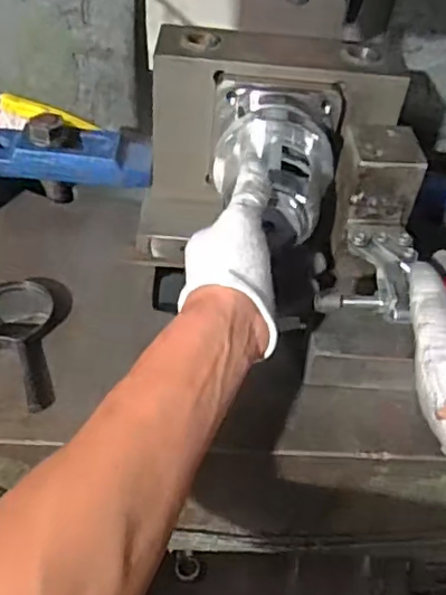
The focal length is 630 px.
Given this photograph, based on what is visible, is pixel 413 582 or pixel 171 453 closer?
pixel 171 453

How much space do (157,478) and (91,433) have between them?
0.131ft

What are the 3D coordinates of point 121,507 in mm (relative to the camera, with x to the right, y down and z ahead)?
(-48, 99, 290)

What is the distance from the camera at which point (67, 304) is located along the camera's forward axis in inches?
20.70

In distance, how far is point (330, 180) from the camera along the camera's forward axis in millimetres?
494

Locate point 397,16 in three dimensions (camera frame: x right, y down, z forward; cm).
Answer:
(16.6, -26.7, 61.6)

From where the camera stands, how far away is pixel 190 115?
522 mm

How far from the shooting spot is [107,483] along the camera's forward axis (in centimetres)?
29.1

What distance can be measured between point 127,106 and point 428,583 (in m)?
0.678

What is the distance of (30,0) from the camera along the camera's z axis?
1.963ft

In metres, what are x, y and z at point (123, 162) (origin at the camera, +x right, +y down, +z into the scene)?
(-0.092, -0.124, 0.584)

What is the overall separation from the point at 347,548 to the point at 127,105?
1.663 ft

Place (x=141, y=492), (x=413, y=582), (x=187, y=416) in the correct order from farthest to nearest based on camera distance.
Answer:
(x=413, y=582) → (x=187, y=416) → (x=141, y=492)

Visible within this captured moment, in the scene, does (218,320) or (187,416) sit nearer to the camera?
(187,416)

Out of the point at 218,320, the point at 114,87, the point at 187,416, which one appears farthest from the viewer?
the point at 114,87

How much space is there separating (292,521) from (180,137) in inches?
13.70

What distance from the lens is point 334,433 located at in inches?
18.38

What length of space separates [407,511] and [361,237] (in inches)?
9.55

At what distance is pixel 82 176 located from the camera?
23.11 inches

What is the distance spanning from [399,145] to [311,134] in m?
0.076

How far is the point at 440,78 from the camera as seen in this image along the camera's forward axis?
0.664 m

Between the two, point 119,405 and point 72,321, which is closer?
point 119,405

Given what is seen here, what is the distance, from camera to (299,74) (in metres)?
0.510
